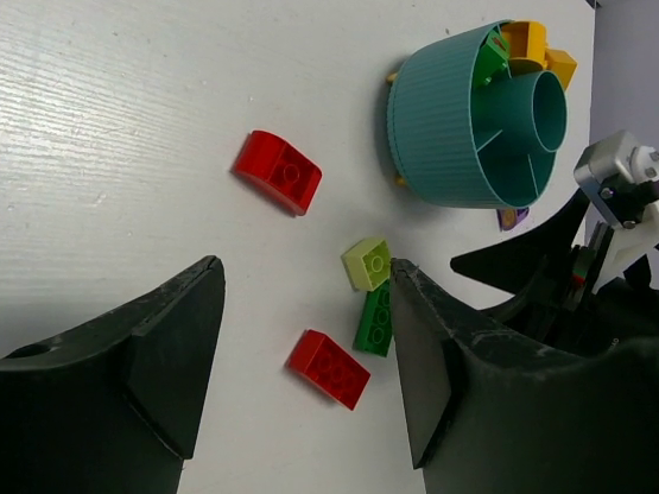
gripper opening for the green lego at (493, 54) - 0.9 in
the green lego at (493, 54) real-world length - 1.5 in
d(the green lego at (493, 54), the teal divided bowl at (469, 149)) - 2.8 in
